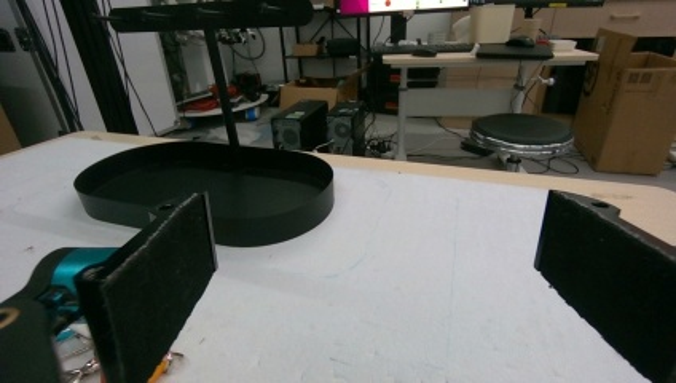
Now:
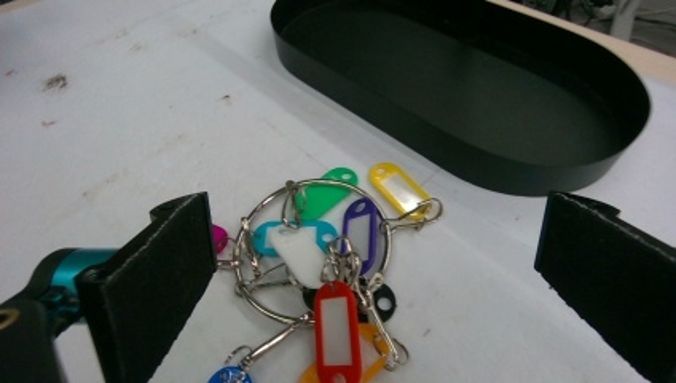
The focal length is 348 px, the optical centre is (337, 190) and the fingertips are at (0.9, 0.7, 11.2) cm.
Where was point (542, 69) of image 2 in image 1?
[289, 176]
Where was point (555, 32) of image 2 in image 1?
[288, 154]
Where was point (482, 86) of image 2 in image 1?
[250, 194]
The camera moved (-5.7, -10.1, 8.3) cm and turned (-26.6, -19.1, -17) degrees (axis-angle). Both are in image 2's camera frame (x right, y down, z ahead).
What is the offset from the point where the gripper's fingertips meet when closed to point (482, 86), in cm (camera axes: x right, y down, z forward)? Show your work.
Match in image 1: (250, 194)
Lens distortion: small
Corrected for the turn = (250, 194) rotated by (26.6, 19.1, 17) degrees = (394, 13)
Parallax in x = 394 - 482 = -88 px
Pixels from centre = 394 - 337 = 57 px
Depth = (focal length * move right - pixels from centre * move ahead) / parallax = (348 * (-5.7) - 57 * 8.3) / (-88) = (-1983.6 - 473.1) / (-88) = -2456.7 / (-88) = 27.9 cm
Right of the camera = (x - centre x) * depth / focal length = (482 - 337) * 27.9 / 348 = 11.6 cm
Down from the camera = (y - centre y) * depth / focal length = (86 - 190) * 27.9 / 348 = -8.3 cm
From the fingertips = (right, down, depth) - fingertips = (11.6, -8.3, 27.9) - (0.9, 0.7, 11.2) = (10.7, -9.0, 16.7) cm
Is that point where the fingertips would close? no
